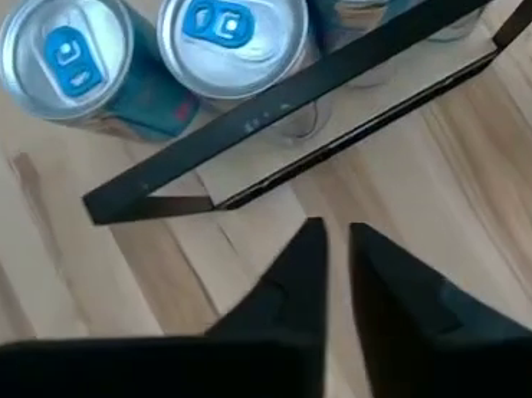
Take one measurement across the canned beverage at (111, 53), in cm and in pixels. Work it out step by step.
Actual span ≈ 4.9 cm
Edges: (54, 121), (142, 17)
Span in pixels = √((142 - 54)² + (121 - 17)²) = 136 px
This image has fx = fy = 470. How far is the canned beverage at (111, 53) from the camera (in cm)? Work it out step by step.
Depth = focal length × actual span / span in pixels = 470 × 4.9 / 136 = 16.9 cm
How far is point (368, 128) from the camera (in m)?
0.304
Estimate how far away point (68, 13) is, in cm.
16.3
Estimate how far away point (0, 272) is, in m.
0.351
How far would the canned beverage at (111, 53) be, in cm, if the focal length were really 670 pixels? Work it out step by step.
Depth = focal length × actual span / span in pixels = 670 × 4.9 / 136 = 24.1 cm
